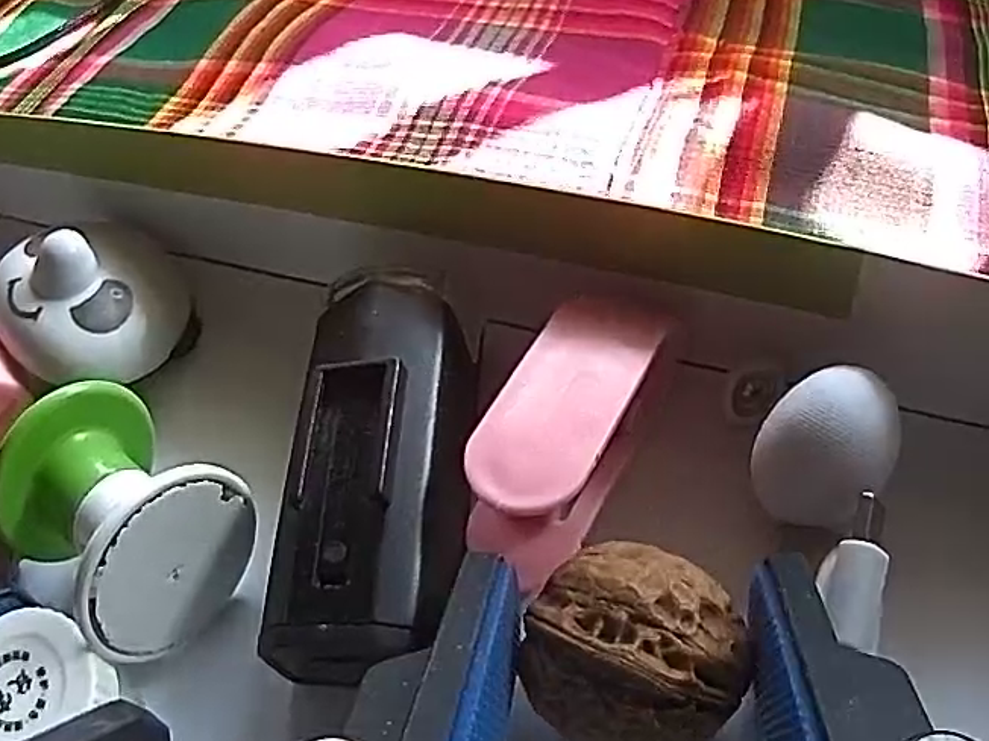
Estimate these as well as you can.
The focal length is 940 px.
Query: If this image were split down the middle into two tiles, which tile would lack the white round cap near (x=28, y=669), left or right?
Result: right
Query: From the viewpoint of someone looking out from the camera, is the white round cap near (x=28, y=669) on their right or left?
Result: left
